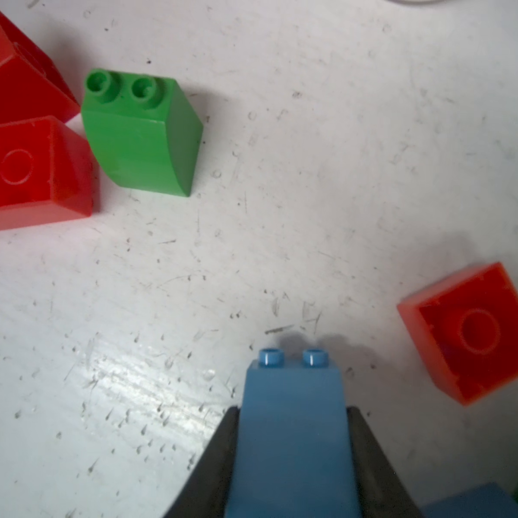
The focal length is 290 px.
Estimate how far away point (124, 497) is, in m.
0.111
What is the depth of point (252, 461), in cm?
7.4
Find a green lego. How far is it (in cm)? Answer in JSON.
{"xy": [142, 134], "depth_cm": 10.2}
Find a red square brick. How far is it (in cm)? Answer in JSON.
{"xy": [474, 333], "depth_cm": 9.6}
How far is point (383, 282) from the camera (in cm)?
11.7
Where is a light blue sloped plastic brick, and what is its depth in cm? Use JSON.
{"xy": [292, 431], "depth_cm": 7.8}
